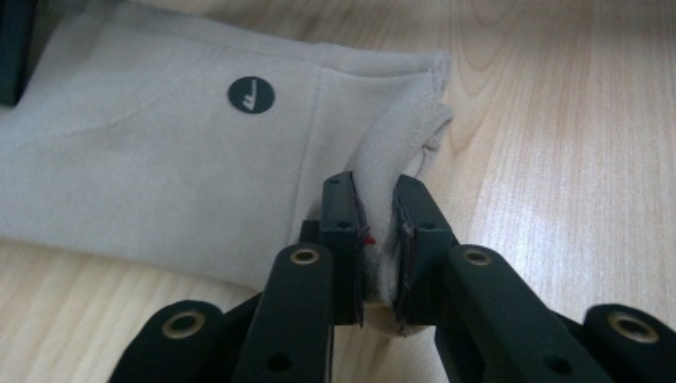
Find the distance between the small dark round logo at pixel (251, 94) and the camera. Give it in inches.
5.7 inches
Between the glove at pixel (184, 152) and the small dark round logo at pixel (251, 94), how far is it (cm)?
3.7 centimetres
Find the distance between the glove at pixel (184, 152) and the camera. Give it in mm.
129 millimetres
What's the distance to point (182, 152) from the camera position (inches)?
5.1 inches
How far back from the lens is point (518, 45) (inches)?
6.2 inches
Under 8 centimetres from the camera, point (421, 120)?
No
